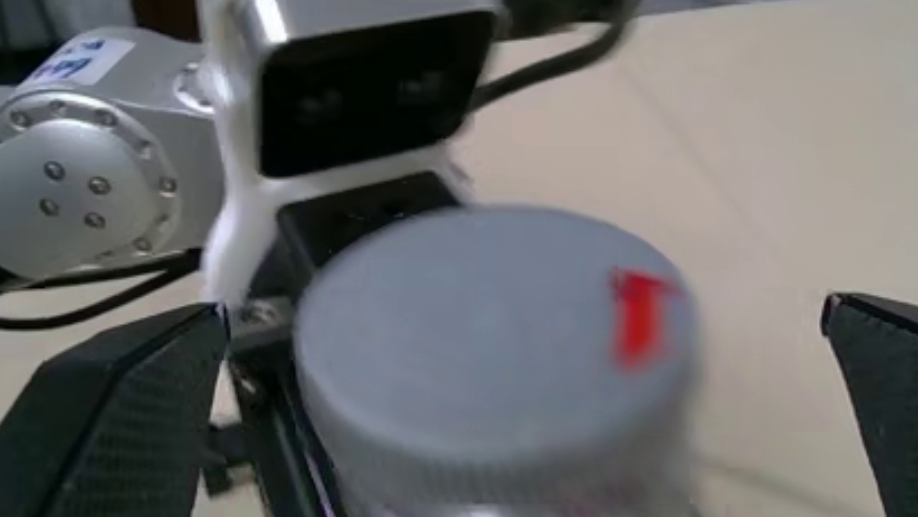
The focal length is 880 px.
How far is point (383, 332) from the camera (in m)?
0.10
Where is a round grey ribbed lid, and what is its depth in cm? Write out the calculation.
Pixel: (466, 377)
Edges: (296, 357), (695, 350)
Size in pixels = √((695 − 296)² + (357 − 350)²) = 399 px
True size ≈ 4.4 cm
Distance from the camera = focal length × true size / size in pixels = 880 × 4.4 / 399 = 9.7 cm
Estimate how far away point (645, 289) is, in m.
0.10
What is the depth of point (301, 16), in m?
0.13
